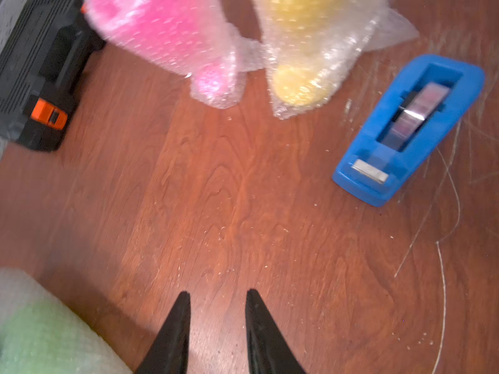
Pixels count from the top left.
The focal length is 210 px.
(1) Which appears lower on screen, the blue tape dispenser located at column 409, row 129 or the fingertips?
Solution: the fingertips
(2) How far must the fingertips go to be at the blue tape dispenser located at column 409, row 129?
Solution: 191 millimeters
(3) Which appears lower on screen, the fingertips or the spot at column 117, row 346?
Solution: the spot at column 117, row 346
